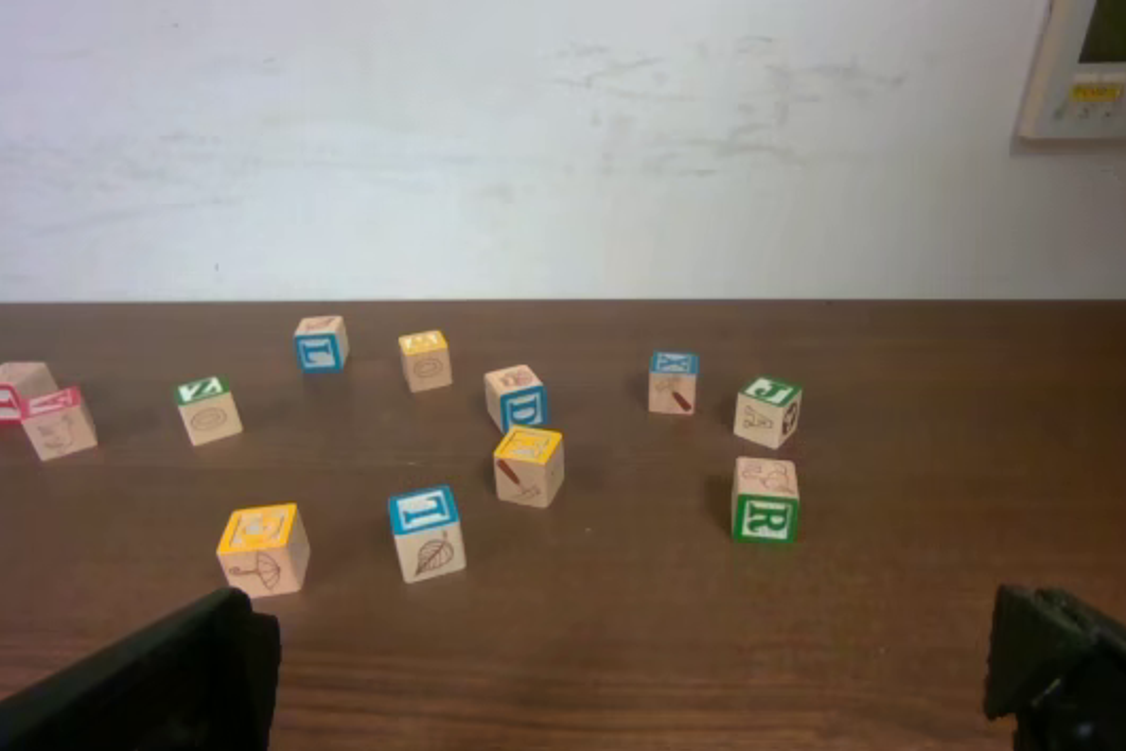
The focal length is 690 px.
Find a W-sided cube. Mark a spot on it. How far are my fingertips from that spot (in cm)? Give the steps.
Where the fingertips would meet: at (594, 632), depth ≈ 9.5 cm
W-sided cube: at (764, 478), depth ≈ 34.3 cm
Ahead = object depth − fingertip depth = 34.3 − 9.5 = 24.8 cm
Right of the fingertips ≈ 8.4 cm
Down from the fingertips ≈ 1.4 cm
Total distance = √(ahead² + right² + down²) = √(24.8² + 8.4² + 1.4²) = 26.2 cm
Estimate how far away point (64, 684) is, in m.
0.065
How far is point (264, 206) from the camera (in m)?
0.589
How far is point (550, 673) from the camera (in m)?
0.283
